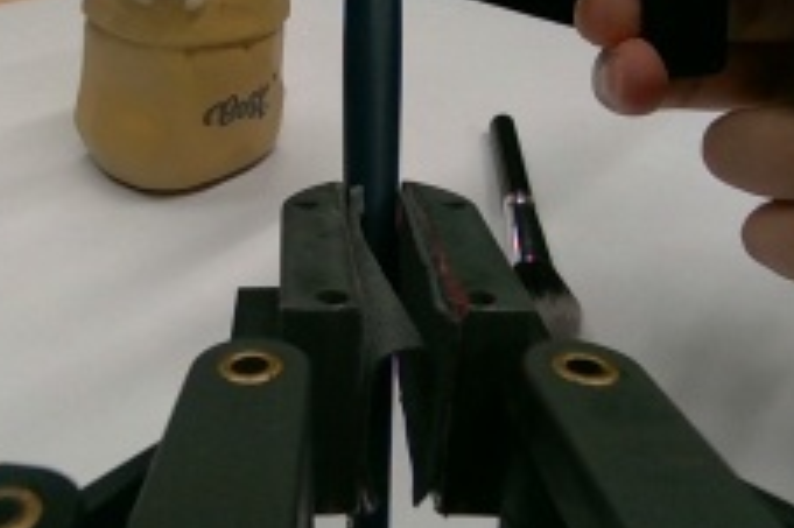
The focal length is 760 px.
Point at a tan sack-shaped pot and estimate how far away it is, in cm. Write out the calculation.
Pixel: (180, 64)
Edge pixels: (84, 60), (283, 72)
Span in pixels = sqrt((283 - 84)^2 + (72 - 60)^2) = 199 px
Actual span: about 7.5 cm
Depth = focal length * actual span / span in pixels = 760 * 7.5 / 199 = 28.6 cm
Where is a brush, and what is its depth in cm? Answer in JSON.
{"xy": [568, 316], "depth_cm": 22.8}
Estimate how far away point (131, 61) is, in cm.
27.0
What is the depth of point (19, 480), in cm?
5.9
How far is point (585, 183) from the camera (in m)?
0.33
